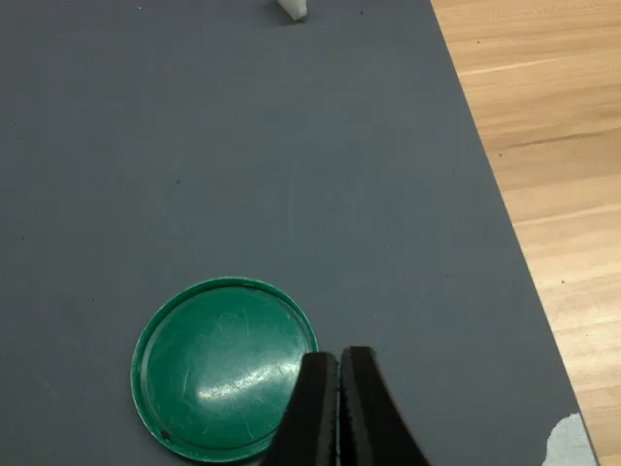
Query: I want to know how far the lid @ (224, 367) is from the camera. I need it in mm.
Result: 274mm
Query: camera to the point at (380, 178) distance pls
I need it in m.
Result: 0.328m
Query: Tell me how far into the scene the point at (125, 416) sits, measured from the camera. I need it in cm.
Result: 26.9cm
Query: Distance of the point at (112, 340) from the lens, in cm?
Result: 28.8cm
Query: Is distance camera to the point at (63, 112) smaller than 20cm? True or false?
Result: False
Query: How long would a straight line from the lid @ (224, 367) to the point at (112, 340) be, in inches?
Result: 2.3in
